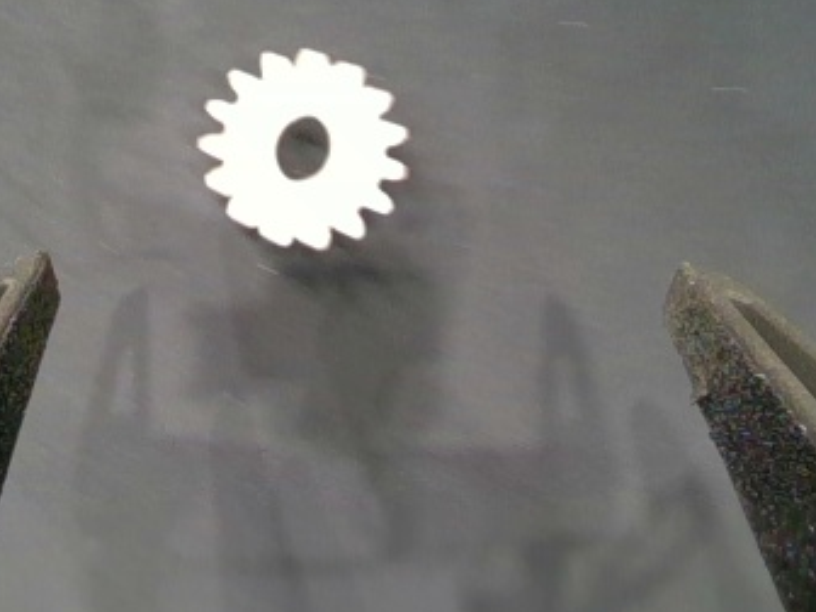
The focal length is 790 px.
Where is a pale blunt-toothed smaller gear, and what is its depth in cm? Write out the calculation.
Location: (309, 86)
Opposite edges: (270, 242), (335, 61)
Apparent size = √((335 - 270)² + (242 - 61)²) = 192 px
Physical size ≈ 4.2 cm
Distance = focal length · physical size / apparent size = 790 · 4.2 / 192 = 17.3 cm
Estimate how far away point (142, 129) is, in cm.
19.5
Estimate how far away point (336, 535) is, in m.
0.198
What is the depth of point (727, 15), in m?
0.201
